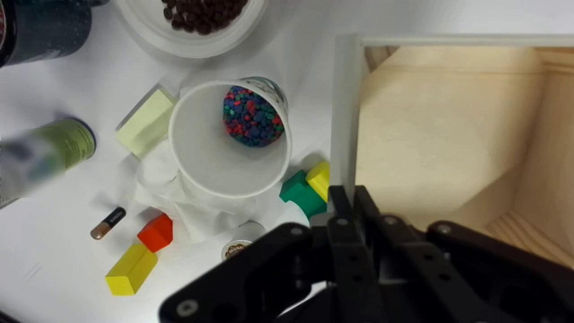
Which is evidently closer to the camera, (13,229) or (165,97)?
(165,97)

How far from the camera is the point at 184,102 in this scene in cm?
22.5

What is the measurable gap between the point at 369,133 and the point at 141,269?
1.068 feet

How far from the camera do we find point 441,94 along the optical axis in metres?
0.20

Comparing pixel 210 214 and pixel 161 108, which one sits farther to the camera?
pixel 210 214

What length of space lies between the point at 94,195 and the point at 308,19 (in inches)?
12.50

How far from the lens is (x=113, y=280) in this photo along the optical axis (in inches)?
14.31

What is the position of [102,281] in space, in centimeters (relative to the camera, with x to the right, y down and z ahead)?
(-25.9, 16.3, 45.6)

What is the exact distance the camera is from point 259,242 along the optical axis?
0.11 meters

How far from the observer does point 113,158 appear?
37.1 cm

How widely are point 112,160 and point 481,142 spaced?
0.36 meters

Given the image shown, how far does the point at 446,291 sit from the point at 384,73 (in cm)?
14.0

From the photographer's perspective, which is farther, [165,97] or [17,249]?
[17,249]

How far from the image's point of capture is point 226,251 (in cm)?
35.7

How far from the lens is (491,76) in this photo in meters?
0.19

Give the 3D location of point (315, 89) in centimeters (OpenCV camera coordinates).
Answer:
(2.5, -7.3, 31.9)

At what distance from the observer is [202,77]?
32.5 cm
